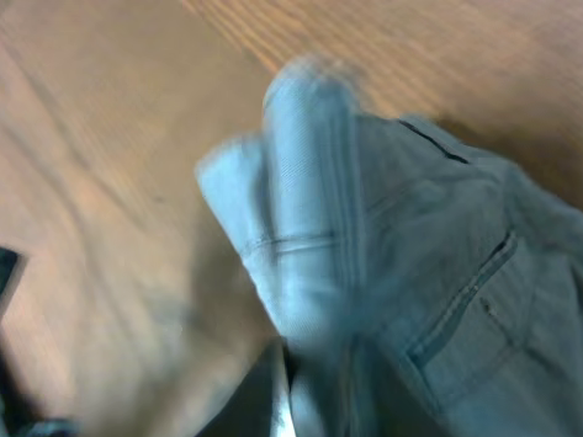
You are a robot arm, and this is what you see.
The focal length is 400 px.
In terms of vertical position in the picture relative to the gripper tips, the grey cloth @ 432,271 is further up.
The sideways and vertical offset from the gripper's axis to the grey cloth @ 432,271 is 0.068 meters to the right and 0.057 meters down.
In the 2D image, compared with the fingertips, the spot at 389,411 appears lower.
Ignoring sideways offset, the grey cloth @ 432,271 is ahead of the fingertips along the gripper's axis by 0.134 meters.
